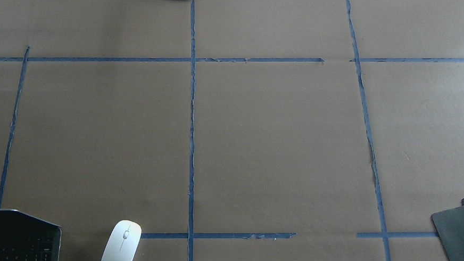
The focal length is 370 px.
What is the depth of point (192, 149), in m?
0.821
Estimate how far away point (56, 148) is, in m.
0.820
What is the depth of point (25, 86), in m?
0.864
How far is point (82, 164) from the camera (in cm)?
80.7
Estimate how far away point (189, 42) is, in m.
0.916
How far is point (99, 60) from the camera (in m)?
0.895
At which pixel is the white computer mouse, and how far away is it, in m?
(124, 239), 0.732 m
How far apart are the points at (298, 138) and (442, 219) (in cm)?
33.2
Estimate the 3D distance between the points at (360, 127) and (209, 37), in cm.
41.2
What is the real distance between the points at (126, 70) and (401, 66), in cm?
66.1
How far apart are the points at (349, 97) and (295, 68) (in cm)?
14.0
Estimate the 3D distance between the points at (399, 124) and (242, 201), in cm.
40.1
